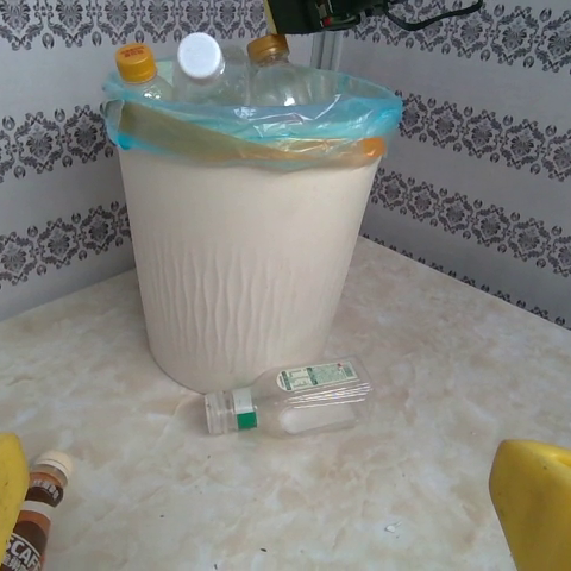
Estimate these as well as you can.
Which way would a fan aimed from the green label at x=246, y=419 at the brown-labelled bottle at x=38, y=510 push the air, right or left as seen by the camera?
left
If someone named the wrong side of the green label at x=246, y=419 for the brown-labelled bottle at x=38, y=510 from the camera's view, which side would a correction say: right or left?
left
